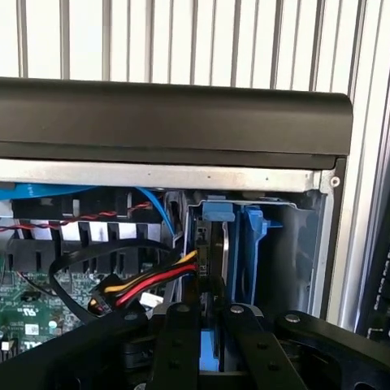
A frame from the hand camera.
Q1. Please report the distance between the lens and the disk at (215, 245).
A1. approximately 0.179 metres

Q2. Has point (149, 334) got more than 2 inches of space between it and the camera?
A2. yes

